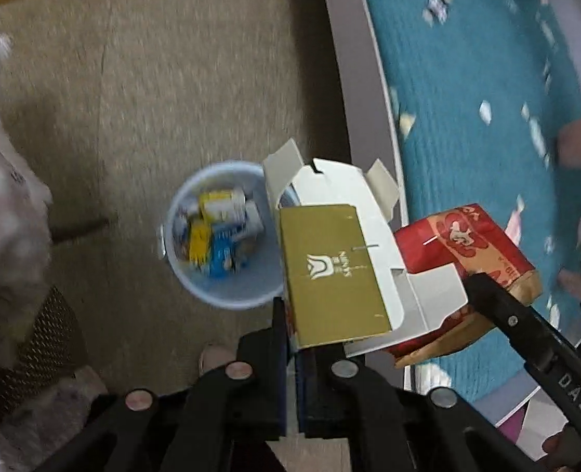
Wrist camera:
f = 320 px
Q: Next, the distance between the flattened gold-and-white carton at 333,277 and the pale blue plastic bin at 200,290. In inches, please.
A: roughly 18 in
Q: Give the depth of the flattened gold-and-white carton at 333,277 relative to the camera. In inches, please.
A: roughly 4 in
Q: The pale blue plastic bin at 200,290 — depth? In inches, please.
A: roughly 20 in
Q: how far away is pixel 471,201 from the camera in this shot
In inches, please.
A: roughly 19 in
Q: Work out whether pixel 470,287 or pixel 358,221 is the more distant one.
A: pixel 470,287
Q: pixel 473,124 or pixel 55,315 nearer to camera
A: pixel 55,315
